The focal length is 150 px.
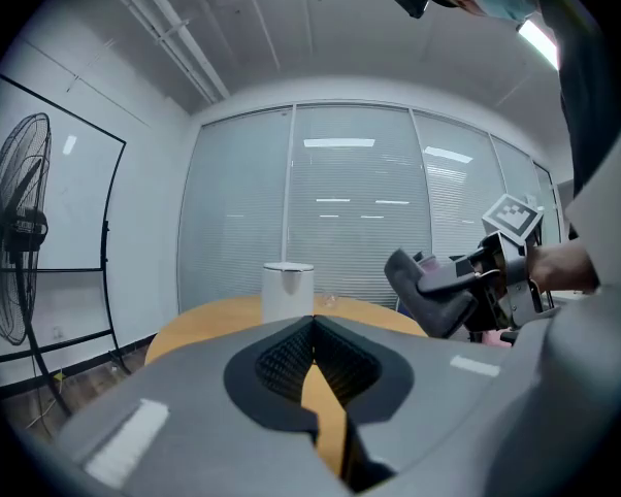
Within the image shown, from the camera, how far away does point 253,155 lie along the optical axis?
1175 mm

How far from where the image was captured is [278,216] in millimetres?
1120

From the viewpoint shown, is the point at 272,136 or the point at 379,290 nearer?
the point at 379,290

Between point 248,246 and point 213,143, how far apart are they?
1.174 metres

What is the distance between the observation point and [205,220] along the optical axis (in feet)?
3.958

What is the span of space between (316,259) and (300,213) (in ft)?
1.132

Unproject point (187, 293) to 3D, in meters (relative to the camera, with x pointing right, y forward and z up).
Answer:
(-1.141, 1.213, -0.424)

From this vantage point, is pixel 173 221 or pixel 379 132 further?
pixel 173 221

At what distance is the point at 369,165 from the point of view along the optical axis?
104.8 cm

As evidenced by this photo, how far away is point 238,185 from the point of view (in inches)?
46.36

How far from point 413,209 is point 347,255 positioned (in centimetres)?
60.7

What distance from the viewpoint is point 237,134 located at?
121.3cm

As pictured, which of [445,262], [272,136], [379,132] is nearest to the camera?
[445,262]

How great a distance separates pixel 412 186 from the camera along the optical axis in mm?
1001

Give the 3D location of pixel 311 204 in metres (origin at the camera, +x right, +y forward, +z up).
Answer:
(0.003, 1.096, 0.318)

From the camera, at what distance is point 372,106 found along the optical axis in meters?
1.058

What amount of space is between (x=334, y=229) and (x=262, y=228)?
53.2cm

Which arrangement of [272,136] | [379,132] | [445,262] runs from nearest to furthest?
[445,262]
[379,132]
[272,136]

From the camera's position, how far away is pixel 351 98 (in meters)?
1.073

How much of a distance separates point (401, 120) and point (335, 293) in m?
1.612

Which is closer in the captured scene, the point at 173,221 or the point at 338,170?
the point at 338,170

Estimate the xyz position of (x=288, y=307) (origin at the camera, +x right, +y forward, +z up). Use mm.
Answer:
(-51, 344, -136)

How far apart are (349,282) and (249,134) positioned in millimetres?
1550
